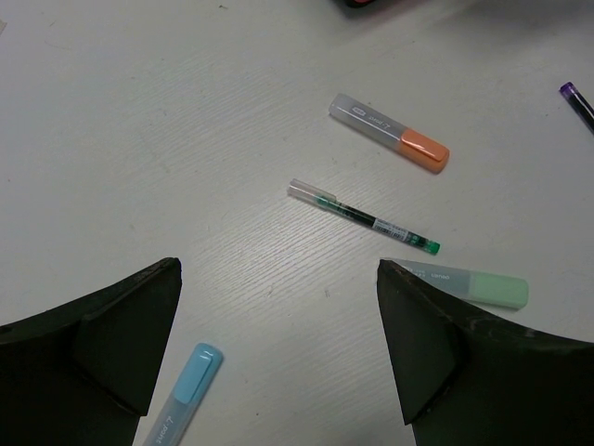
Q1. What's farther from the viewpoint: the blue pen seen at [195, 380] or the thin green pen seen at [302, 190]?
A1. thin green pen

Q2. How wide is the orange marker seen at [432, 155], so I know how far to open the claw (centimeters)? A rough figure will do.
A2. 2

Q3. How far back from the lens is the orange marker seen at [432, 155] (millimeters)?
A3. 321

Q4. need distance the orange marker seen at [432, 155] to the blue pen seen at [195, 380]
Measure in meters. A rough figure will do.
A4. 0.27

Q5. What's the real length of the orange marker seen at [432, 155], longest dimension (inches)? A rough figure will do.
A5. 5

